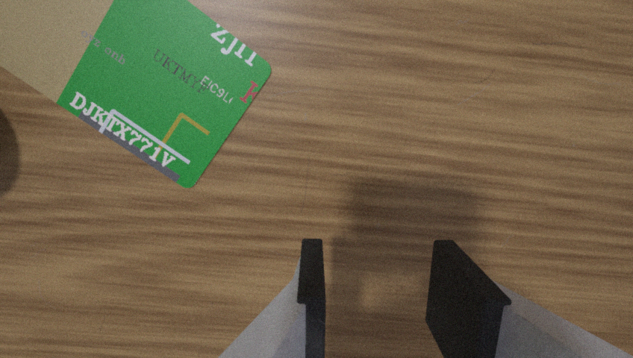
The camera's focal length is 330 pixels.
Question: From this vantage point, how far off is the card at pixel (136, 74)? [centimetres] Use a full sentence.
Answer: As far as I can tell, the card at pixel (136, 74) is 11.0 cm from the camera.

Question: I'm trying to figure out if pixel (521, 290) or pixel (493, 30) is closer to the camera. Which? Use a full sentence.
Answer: Of pixel (521, 290) and pixel (493, 30), the camera is closer to pixel (493, 30).

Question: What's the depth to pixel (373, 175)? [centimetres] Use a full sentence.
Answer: Seen from the camera, pixel (373, 175) lies at a depth of 12.1 cm.

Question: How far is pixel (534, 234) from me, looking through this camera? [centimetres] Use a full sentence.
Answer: The distance from the camera to pixel (534, 234) comes out to 12.8 cm.

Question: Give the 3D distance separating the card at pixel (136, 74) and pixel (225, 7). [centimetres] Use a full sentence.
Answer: The actual distance between the card at pixel (136, 74) and pixel (225, 7) is close to 3.7 cm.

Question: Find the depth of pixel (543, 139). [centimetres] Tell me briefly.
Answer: The distance from the camera to pixel (543, 139) is 12.0 cm.

